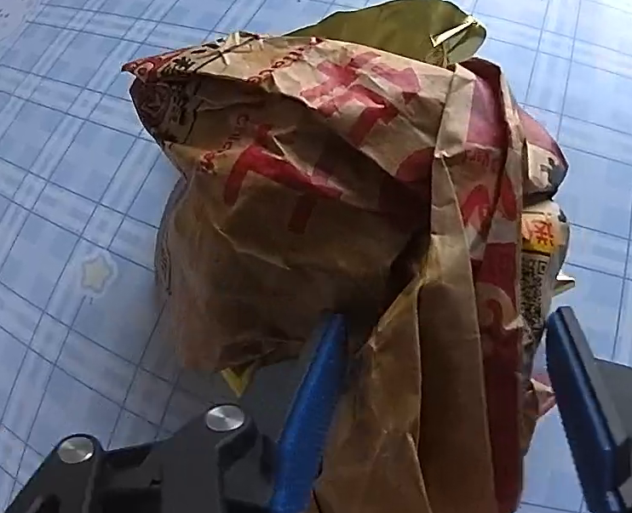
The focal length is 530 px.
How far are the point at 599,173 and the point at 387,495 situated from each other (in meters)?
0.151

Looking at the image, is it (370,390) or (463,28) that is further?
(463,28)

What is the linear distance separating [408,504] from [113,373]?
0.125 metres

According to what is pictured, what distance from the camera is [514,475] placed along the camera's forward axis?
0.101 m

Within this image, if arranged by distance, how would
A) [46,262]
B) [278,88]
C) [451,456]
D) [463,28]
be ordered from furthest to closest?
1. [46,262]
2. [463,28]
3. [278,88]
4. [451,456]

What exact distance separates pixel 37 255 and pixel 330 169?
6.12 inches

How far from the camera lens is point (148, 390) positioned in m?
0.175

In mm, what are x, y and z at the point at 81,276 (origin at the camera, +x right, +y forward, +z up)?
(-95, 196, -11)

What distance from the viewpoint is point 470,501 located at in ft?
0.318

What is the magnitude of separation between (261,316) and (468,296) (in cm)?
5.4

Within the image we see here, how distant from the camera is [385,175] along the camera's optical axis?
0.358 ft

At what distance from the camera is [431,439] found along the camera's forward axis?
98 millimetres

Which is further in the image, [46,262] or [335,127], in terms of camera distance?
[46,262]

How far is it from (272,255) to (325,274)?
13 mm

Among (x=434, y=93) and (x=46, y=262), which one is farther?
(x=46, y=262)

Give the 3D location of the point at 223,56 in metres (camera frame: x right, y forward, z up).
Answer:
(-0.026, 0.129, 0.051)

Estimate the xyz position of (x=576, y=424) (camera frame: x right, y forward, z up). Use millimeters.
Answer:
(44, 82, -31)

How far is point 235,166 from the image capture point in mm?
116

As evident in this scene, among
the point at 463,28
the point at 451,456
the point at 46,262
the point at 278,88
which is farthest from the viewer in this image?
the point at 46,262

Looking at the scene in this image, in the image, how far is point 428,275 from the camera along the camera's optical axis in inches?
3.86

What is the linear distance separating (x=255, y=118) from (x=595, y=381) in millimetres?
92

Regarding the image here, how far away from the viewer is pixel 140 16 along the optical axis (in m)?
0.254

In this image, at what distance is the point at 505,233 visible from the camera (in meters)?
0.098
